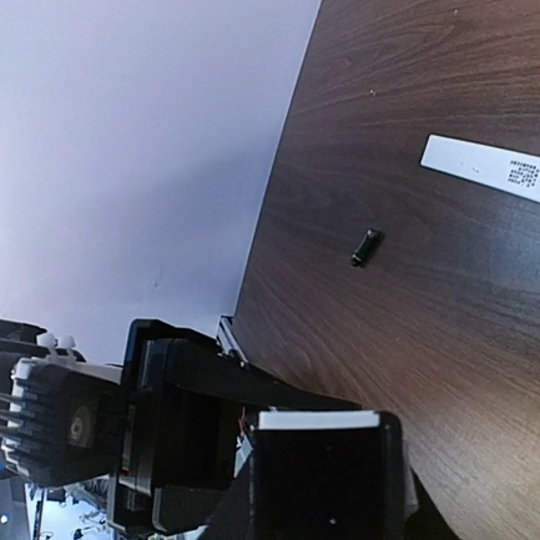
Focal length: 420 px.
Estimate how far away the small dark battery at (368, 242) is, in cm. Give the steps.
Actual size: about 4.4 cm
Edge pixels: (355, 266), (377, 229)
Size in the image = sqrt((377 - 355)^2 + (266 - 229)^2) = 43 px
Distance from the camera = focal length * actual size / size in the image = 420 * 4.4 / 43 = 43.0 cm
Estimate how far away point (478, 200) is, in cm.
29.7
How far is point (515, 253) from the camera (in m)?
0.26
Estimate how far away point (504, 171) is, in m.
0.27
